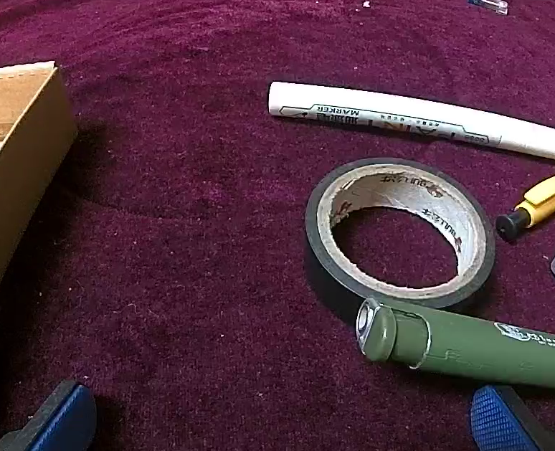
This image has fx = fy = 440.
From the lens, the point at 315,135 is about 0.18 metres away.
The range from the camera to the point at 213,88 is 0.20 metres.
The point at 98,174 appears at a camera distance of 0.17 metres.
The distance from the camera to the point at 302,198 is 0.16 metres.
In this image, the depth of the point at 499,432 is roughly 0.08 metres.
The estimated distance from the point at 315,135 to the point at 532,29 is 0.24 metres.
